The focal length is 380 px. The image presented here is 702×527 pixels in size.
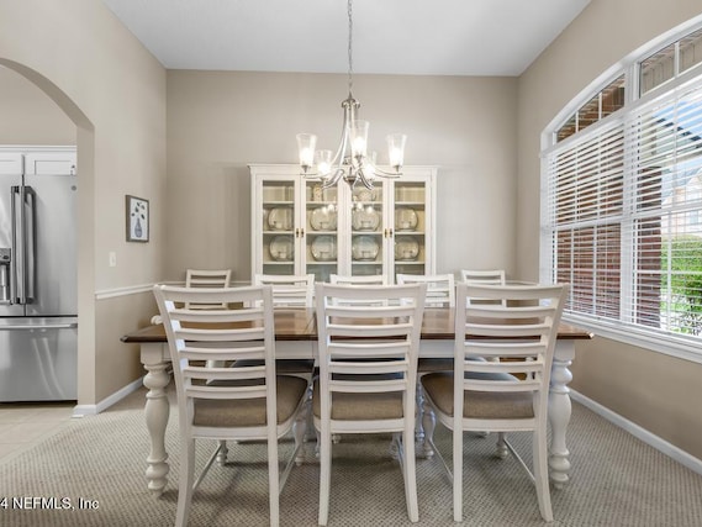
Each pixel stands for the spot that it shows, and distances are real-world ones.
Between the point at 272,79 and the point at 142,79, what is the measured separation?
1.20 meters

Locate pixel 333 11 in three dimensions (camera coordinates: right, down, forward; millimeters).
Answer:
(-133, -1945, 2977)

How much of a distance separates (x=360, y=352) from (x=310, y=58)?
3.21 m

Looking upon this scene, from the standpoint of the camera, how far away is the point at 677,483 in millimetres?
1892

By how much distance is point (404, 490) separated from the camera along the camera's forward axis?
186 cm

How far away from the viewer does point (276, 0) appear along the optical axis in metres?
2.87

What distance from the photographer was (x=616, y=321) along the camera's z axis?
266 cm

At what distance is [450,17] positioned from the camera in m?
3.07

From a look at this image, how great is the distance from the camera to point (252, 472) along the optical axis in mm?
2033

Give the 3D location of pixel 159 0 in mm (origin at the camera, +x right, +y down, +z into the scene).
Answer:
(-1433, -1969, 2902)

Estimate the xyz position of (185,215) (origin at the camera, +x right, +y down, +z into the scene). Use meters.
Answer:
(-1.71, -0.50, 3.99)

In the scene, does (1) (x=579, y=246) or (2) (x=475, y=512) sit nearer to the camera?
(2) (x=475, y=512)

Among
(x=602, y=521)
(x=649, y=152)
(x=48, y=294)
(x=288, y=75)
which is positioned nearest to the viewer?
(x=602, y=521)

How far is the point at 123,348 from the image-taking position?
3209 millimetres

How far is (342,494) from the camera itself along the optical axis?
1825 mm

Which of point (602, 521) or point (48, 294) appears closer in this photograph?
point (602, 521)

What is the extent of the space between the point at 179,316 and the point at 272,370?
16.2 inches

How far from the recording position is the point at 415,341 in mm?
1540

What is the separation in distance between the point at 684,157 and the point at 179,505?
3.08m

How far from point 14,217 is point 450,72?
404 centimetres

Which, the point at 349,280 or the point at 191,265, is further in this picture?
the point at 191,265

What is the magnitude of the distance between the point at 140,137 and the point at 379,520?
11.6ft

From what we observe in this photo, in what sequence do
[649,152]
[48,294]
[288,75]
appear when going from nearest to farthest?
[649,152] < [48,294] < [288,75]
